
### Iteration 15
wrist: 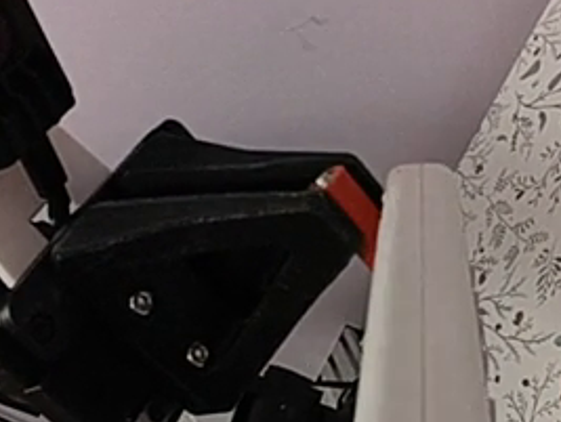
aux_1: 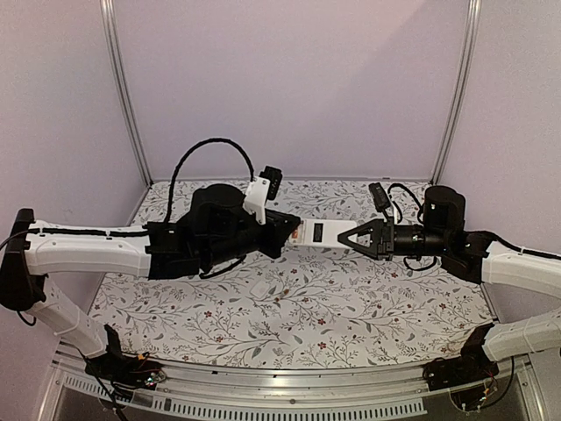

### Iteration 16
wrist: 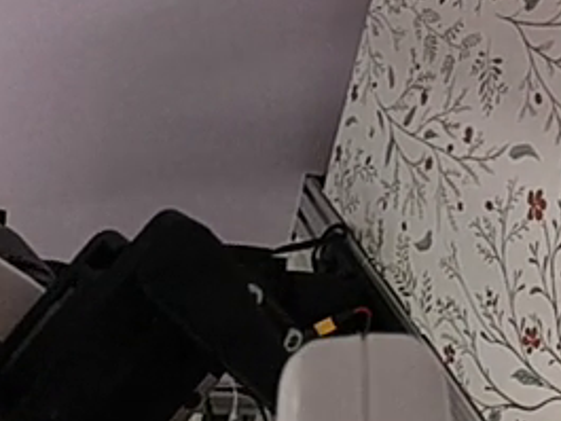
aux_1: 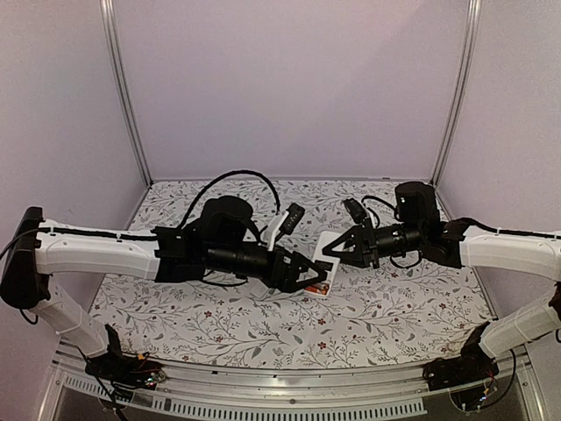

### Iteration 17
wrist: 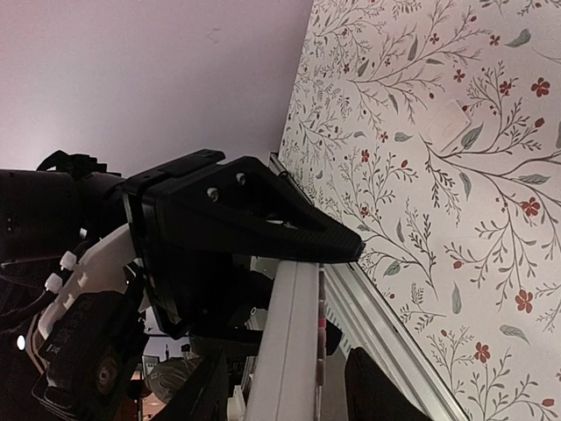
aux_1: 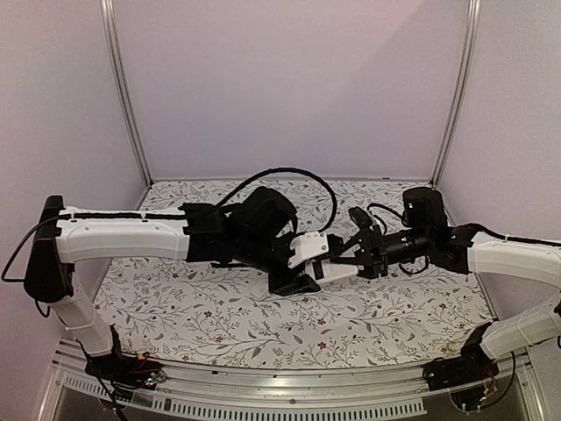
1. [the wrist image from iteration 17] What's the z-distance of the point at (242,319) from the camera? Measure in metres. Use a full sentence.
Measured from the camera, the point at (242,319) is 0.166 m away.
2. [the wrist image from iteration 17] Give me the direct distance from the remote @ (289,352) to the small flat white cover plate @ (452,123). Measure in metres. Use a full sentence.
The estimated distance from the small flat white cover plate @ (452,123) to the remote @ (289,352) is 0.269 m.
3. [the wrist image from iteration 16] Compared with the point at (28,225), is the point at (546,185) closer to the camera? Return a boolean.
True
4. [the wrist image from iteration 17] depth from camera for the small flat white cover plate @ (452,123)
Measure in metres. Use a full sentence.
Seen from the camera, the small flat white cover plate @ (452,123) lies at a depth of 0.254 m.
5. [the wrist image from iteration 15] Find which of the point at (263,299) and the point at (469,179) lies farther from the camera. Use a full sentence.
As for the point at (263,299) and the point at (469,179), the farther away is the point at (469,179).
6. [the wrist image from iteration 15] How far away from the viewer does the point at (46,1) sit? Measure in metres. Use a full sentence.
Judging by eye, the point at (46,1) is 0.714 m from the camera.
